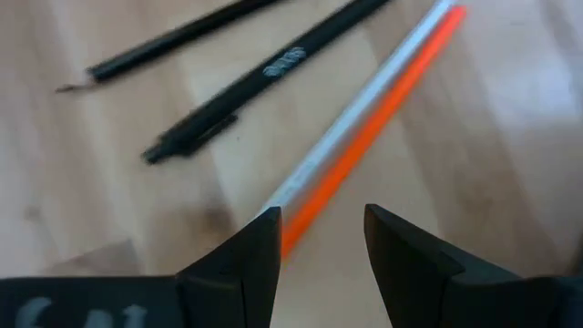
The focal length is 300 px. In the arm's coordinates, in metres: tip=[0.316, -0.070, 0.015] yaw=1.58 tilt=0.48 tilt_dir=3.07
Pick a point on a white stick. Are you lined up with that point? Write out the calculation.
White stick: at (351, 113)
Spot straight below the gripper: (315, 216)
Gap right in the picture ~ 0.016 m
Gap up in the picture ~ 0.047 m
Picture right, in the arm's axes = (cos(yaw), sin(yaw)) = (cos(1.58), sin(1.58)) = (-0.009, 1.000)
Picture up, in the arm's axes = (-sin(yaw), cos(yaw)) = (-1.000, -0.009)
Move = gap right * picture right + gap up * picture up = 0.016 * (-0.009, 1.000) + 0.047 * (-1.000, -0.009) = (-0.047, 0.016) m
Target = tip + move = (0.316, -0.070) + (-0.047, 0.016) = (0.269, -0.054) m
Distance to move = sqrt((-0.047)**2 + 0.016**2) = 0.050 m
Lined up (within 0.02 m)? 0.050 >= 0.02, so no
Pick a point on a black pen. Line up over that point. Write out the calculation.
Black pen: at (265, 73)
Spot straight below the gripper: (315, 216)
Gap right in the picture ~ -0.022 m
Gap up in the picture ~ 0.062 m
Picture right, in the arm's axes = (cos(yaw), sin(yaw)) = (cos(1.58), sin(1.58)) = (-0.009, 1.000)
Picture up, in the arm's axes = (-sin(yaw), cos(yaw)) = (-1.000, -0.009)
Move = gap right * picture right + gap up * picture up = -0.022 * (-0.009, 1.000) + 0.062 * (-1.000, -0.009) = (-0.062, -0.023) m
Target = tip + move = (0.316, -0.070) + (-0.062, -0.023) = (0.254, -0.093) m
Distance to move = sqrt((-0.062)**2 + (-0.023)**2) = 0.066 m
Lined up before moving (within 0.02 m)? 0.066 >= 0.02, so no
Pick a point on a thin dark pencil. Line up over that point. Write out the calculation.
Thin dark pencil: at (174, 41)
Spot straight below the gripper: (315, 216)
Gap right in the picture ~ -0.064 m
Gap up in the picture ~ 0.078 m
Picture right, in the arm's axes = (cos(yaw), sin(yaw)) = (cos(1.58), sin(1.58)) = (-0.009, 1.000)
Picture up, in the arm's axes = (-sin(yaw), cos(yaw)) = (-1.000, -0.009)
Move = gap right * picture right + gap up * picture up = -0.064 * (-0.009, 1.000) + 0.078 * (-1.000, -0.009) = (-0.077, -0.065) m
Target = tip + move = (0.316, -0.070) + (-0.077, -0.065) = (0.239, -0.135) m
Distance to move = sqrt((-0.077)**2 + (-0.065)**2) = 0.101 m
Lined up before moving (within 0.02 m)? 0.101 >= 0.02, so no
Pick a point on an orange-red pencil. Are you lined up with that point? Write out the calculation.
Orange-red pencil: at (387, 95)
Spot straight below the gripper: (315, 216)
Gap right in the picture ~ 0.035 m
Gap up in the picture ~ 0.057 m
Picture right, in the arm's axes = (cos(yaw), sin(yaw)) = (cos(1.58), sin(1.58)) = (-0.009, 1.000)
Picture up, in the arm's axes = (-sin(yaw), cos(yaw)) = (-1.000, -0.009)
Move = gap right * picture right + gap up * picture up = 0.035 * (-0.009, 1.000) + 0.057 * (-1.000, -0.009) = (-0.057, 0.034) m
Target = tip + move = (0.316, -0.070) + (-0.057, 0.034) = (0.259, -0.036) m
Distance to move = sqrt((-0.057)**2 + 0.034**2) = 0.066 m
Lined up (within 0.02 m)? 0.066 >= 0.02, so no
